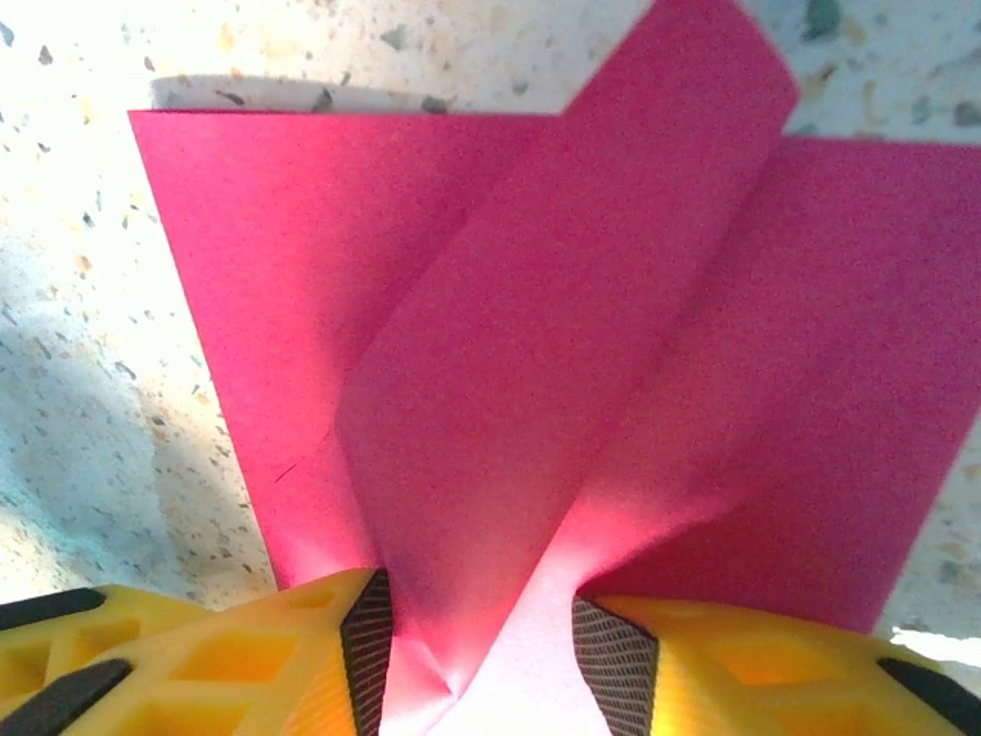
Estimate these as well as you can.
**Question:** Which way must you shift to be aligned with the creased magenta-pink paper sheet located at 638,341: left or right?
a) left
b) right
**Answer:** b

